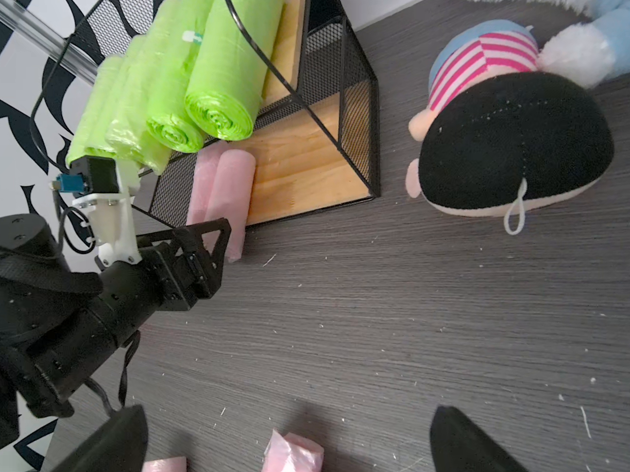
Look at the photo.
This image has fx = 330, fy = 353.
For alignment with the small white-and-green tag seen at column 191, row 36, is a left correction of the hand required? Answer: Yes.
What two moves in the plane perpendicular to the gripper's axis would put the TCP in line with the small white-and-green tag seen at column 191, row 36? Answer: Left by 0.085 m, then up by 0.105 m.
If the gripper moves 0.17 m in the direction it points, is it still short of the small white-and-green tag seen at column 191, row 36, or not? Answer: Yes.
